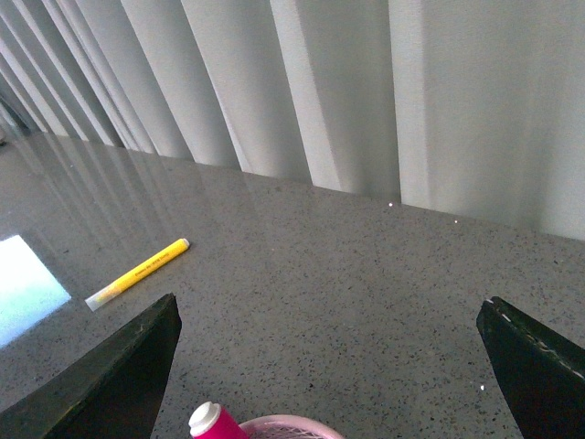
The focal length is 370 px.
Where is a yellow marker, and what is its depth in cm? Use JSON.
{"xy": [138, 273], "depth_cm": 44.8}
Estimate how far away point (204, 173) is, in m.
0.691
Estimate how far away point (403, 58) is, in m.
0.342
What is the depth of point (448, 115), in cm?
36.2
